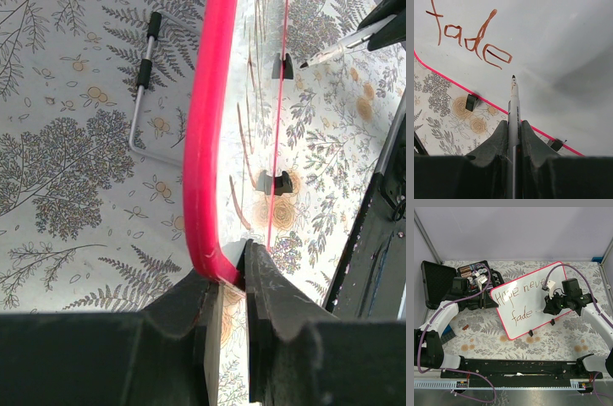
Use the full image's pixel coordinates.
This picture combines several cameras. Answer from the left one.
Q1. Does the black grip at (145,70) lie closer than 20 centimetres to the tips of the claw? True or false?
A1. False

Q2. Lateral offset, tool tip to the cloth at (9,127)?
A2. Left 16.6 centimetres

Q3. From the fingertips, how far forward (along the gripper axis) is the cloth at (9,127)?
A3. Roughly 12.9 centimetres

